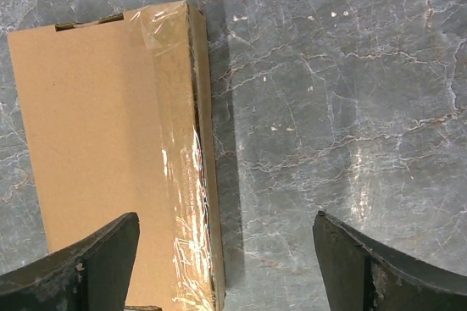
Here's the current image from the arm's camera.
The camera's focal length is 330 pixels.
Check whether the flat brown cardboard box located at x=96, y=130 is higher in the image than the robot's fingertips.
Yes
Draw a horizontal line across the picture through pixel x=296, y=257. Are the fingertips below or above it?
Above
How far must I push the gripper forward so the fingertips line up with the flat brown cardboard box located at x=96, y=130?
Approx. 0.084 m
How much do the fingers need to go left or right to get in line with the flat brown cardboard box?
0.084 m left
